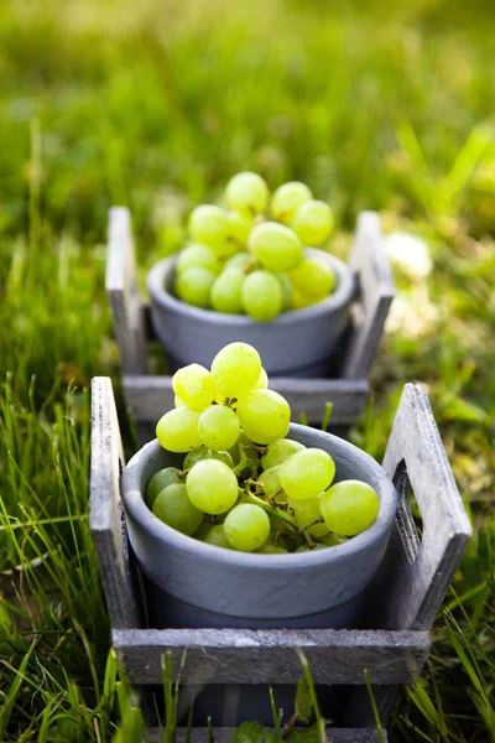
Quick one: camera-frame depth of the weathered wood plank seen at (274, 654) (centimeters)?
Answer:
48.6 cm
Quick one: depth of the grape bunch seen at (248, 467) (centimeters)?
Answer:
53.2 cm
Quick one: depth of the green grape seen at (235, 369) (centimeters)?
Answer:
51.3 cm
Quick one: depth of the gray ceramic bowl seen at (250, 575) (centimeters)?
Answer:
47.0 cm
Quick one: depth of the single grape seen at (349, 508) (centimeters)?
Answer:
48.3 cm
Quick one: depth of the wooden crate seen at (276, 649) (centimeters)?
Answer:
48.4 cm
